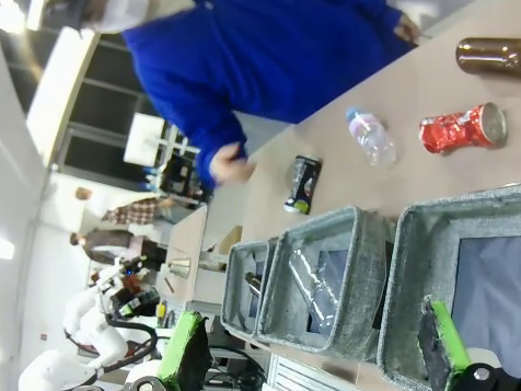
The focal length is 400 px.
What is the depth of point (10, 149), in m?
3.239
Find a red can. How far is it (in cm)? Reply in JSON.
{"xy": [463, 127], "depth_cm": 47.5}
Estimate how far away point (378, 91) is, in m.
0.741
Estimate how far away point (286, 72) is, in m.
0.905
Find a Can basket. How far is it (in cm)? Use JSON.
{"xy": [499, 216], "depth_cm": 43.3}
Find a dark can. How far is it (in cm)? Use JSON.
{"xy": [303, 184], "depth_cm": 88.5}
